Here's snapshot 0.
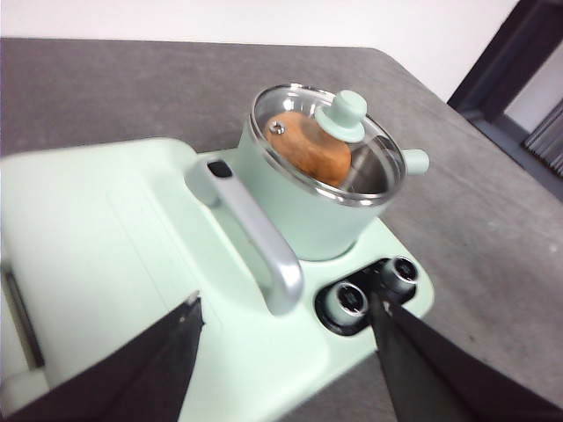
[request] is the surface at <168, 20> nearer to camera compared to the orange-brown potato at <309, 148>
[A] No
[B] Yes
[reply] [A] No
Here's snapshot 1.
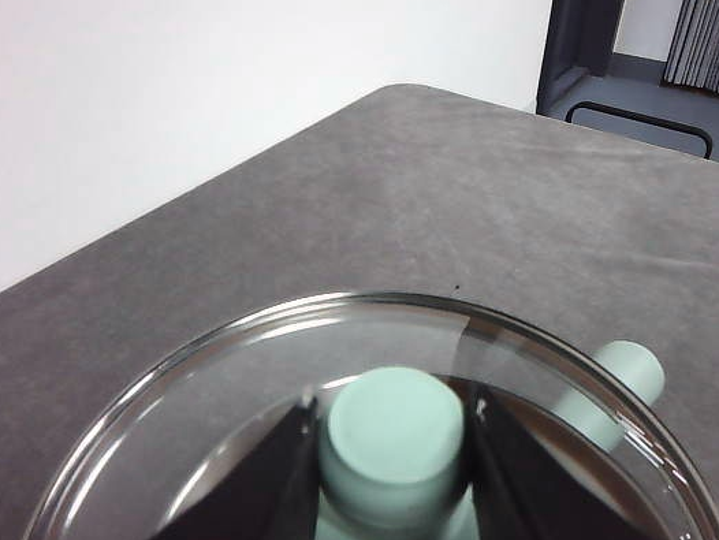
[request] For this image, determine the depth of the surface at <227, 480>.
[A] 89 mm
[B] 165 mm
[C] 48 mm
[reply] [A] 89 mm
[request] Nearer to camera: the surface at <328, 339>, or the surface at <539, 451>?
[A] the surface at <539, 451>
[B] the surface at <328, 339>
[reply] [A] the surface at <539, 451>
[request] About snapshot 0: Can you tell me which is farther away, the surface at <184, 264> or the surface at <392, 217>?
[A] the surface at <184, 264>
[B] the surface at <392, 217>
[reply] [B] the surface at <392, 217>
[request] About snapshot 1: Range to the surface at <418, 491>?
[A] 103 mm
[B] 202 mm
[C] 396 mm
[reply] [A] 103 mm
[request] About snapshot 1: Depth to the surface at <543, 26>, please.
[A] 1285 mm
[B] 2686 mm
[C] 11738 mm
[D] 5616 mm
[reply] [A] 1285 mm
